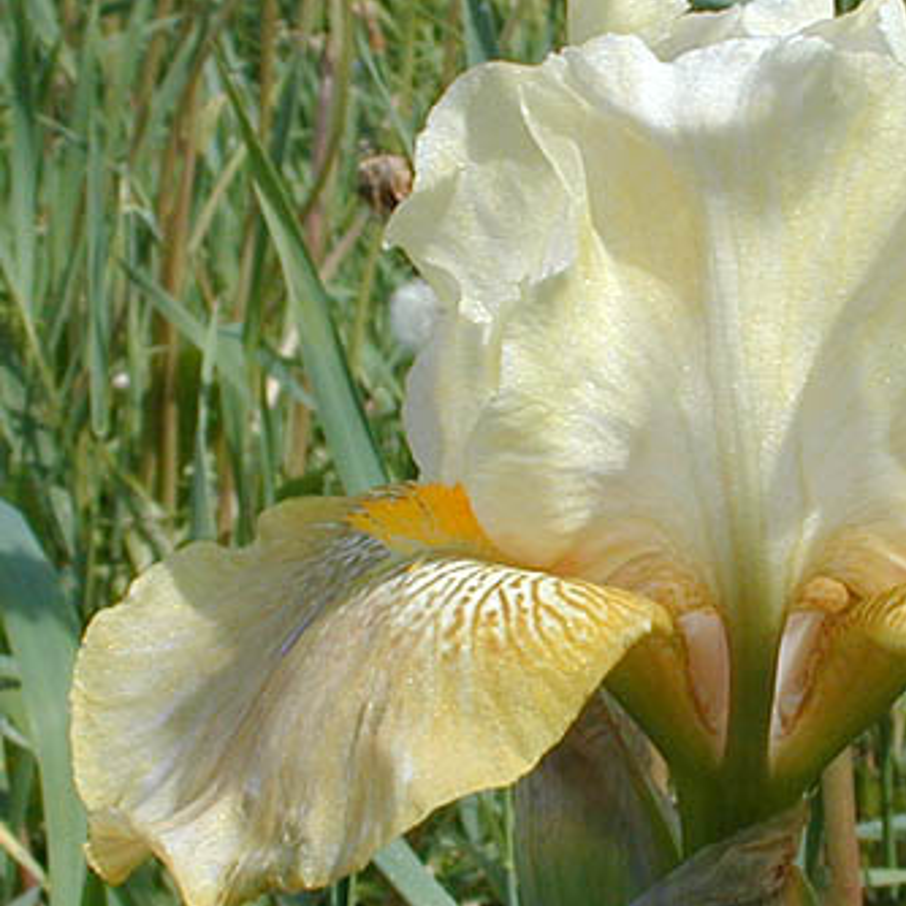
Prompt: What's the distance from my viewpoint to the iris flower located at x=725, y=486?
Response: 8.8 inches.

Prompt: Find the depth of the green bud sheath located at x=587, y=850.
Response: 9.1 inches.

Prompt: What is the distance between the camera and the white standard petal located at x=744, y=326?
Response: 8.7 inches.

